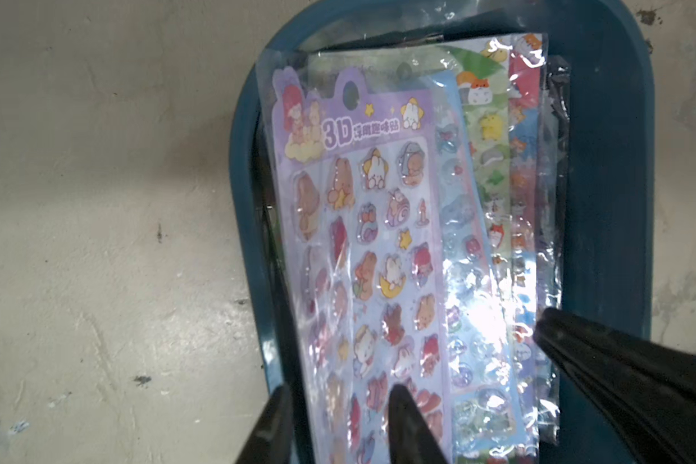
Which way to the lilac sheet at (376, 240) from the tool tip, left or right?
right
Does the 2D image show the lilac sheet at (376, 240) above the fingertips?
yes
